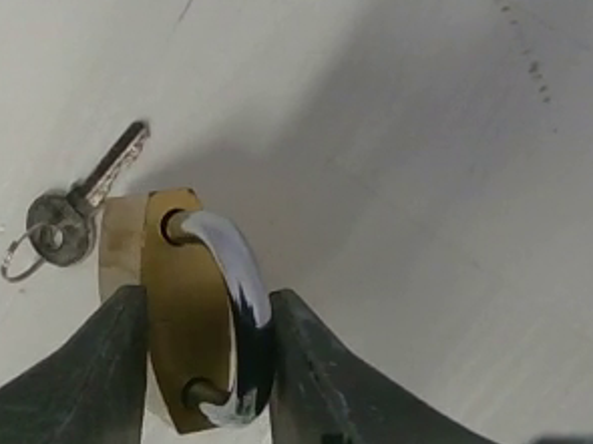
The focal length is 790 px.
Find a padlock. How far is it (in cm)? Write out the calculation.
Location: (169, 248)
Edges: (168, 192), (204, 428)
Size in pixels = sqrt((204 - 168)**2 + (428 - 192)**2) = 239 px
True size ~ 4.9 cm
Distance from the camera = focal length * true size / size in pixels = 790 * 4.9 / 239 = 16.2 cm
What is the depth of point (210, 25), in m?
0.18
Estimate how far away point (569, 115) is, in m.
0.16
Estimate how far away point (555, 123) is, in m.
0.16
